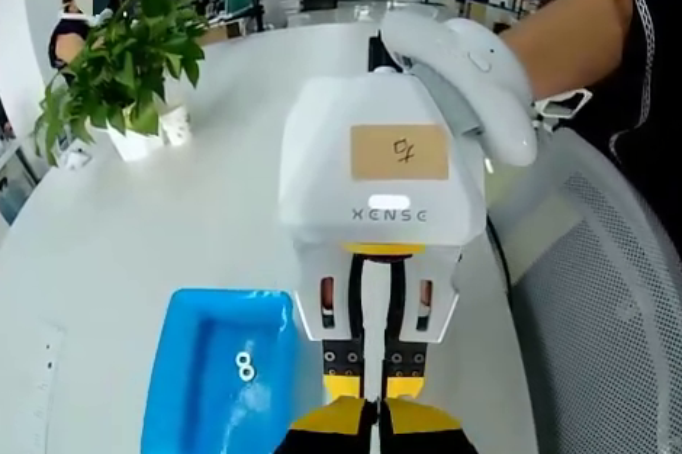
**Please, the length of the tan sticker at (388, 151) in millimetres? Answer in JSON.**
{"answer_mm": 25}

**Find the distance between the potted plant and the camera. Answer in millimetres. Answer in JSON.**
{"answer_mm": 316}

